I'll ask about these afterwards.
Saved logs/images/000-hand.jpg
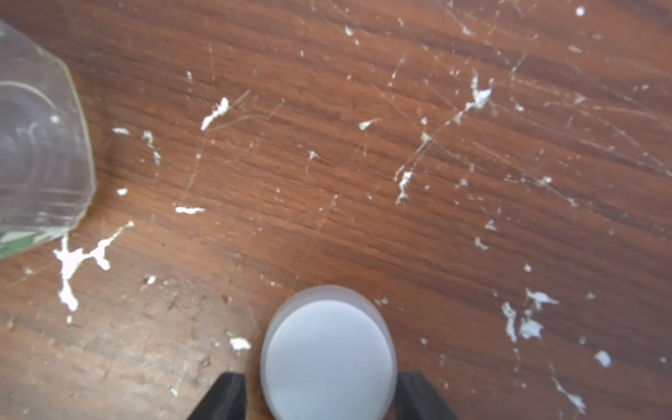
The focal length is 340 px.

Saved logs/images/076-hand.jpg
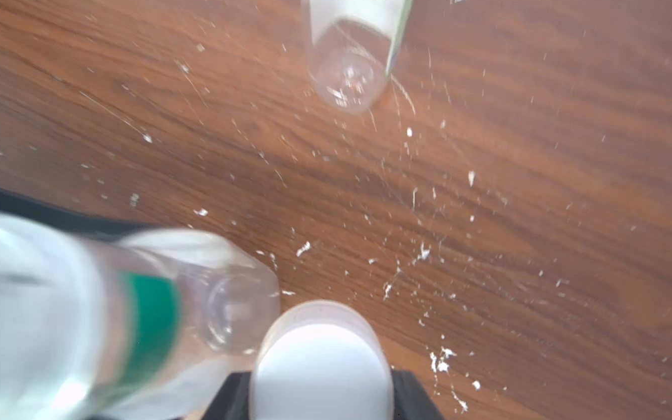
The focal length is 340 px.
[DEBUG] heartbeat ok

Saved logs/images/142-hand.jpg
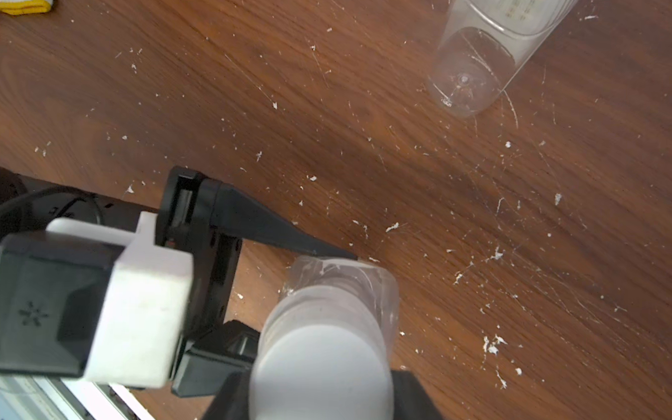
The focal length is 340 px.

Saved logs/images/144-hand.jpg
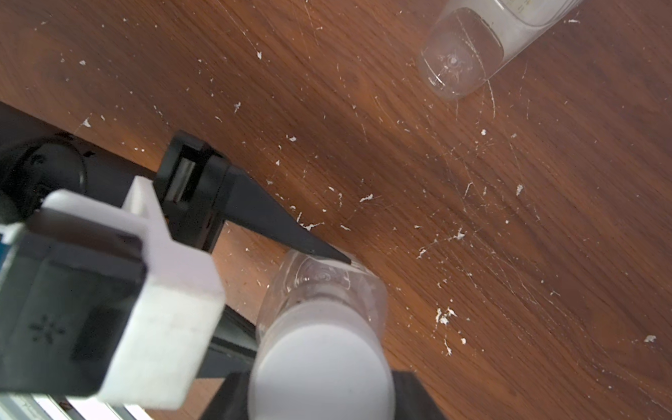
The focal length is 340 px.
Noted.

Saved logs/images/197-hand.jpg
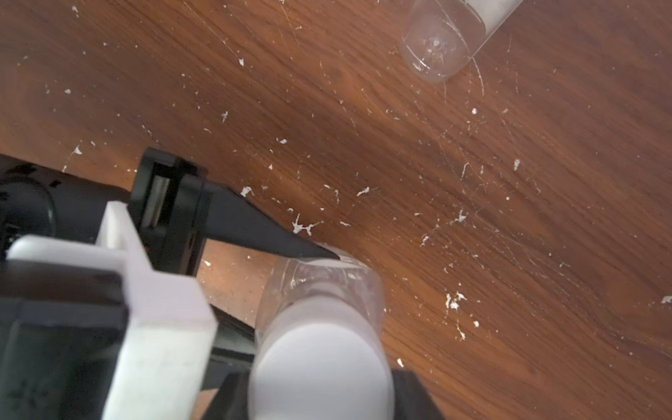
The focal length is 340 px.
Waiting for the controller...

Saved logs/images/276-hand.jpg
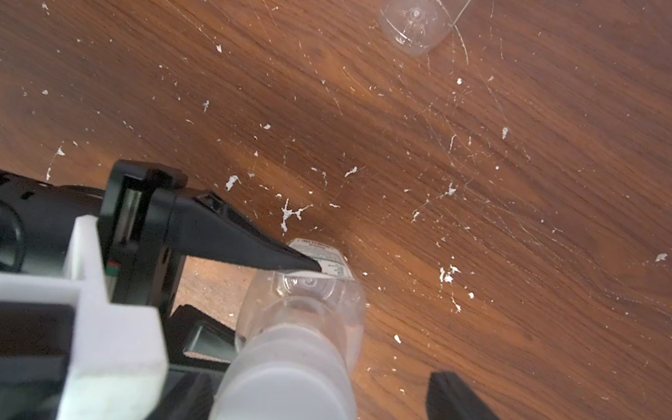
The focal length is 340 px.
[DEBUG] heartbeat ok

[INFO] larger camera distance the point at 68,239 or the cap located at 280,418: point at 68,239
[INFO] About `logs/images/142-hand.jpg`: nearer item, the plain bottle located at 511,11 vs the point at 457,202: plain bottle located at 511,11
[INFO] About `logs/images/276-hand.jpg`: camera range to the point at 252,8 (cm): 30.3
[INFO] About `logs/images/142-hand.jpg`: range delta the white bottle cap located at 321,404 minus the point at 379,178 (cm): -23.2
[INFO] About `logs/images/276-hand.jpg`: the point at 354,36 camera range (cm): 31.1
